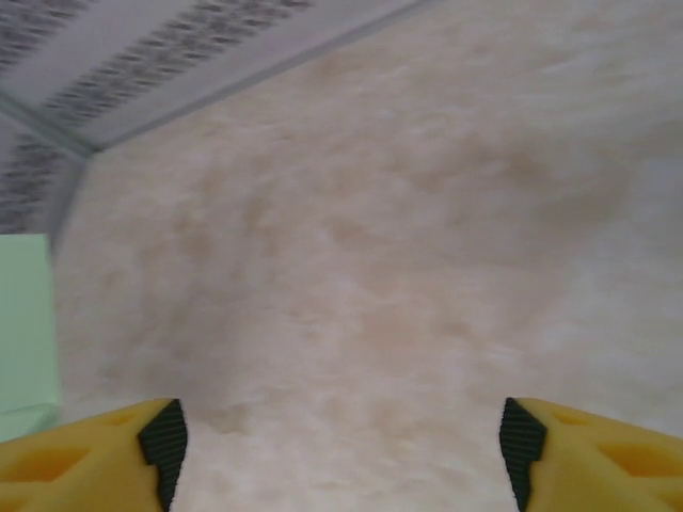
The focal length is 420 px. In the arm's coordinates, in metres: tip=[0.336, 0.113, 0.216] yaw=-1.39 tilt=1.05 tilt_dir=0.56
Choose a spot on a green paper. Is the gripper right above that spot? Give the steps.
Green paper: at (29, 372)
Spot straight below the gripper: (532, 456)
Offset right in the picture ≈ -0.218 m
Offset up in the picture ≈ 0.043 m
Picture right, in the arm's axes = (cos(yaw), sin(yaw)) = (cos(-1.39), sin(-1.39)) = (0.180, -0.984)
Picture up, in the arm's axes = (-sin(yaw), cos(yaw)) = (0.984, 0.180)
Move = offset right · picture right + offset up · picture up = -0.218 · (0.180, -0.984) + 0.043 · (0.984, 0.180) = (0.003, 0.222) m
Target = tip + move = (0.336, 0.113) + (0.003, 0.222) = (0.339, 0.335) m
Distance to move = √(0.003² + 0.222²) = 0.222 m
Lined up (within 0.02 m)? 0.222 ≥ 0.02, so no
